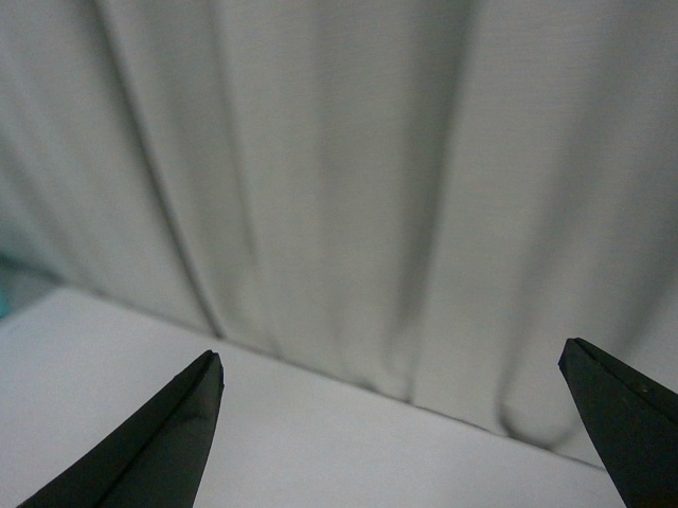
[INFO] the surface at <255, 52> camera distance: 0.232 m.
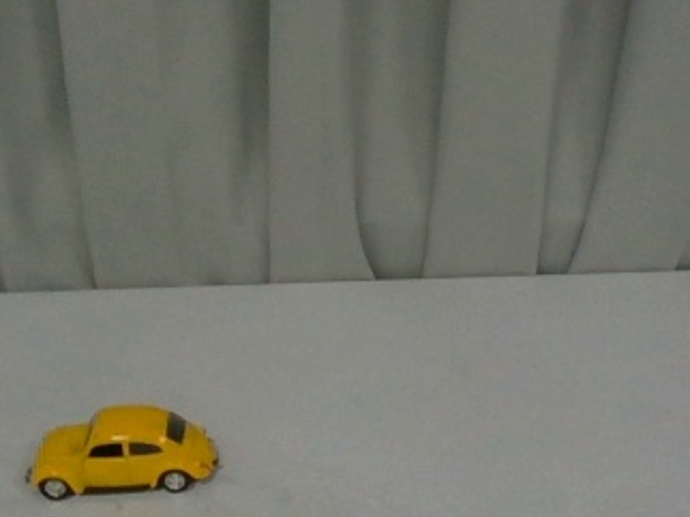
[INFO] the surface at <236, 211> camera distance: 0.640 m.
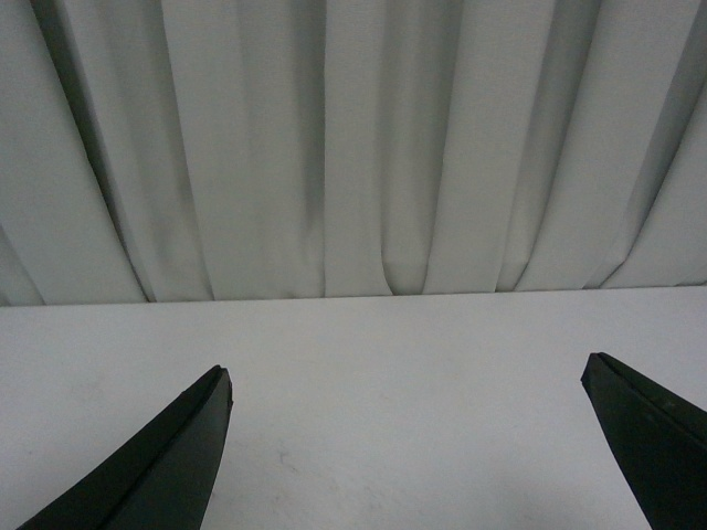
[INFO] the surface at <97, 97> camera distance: 0.425 m.
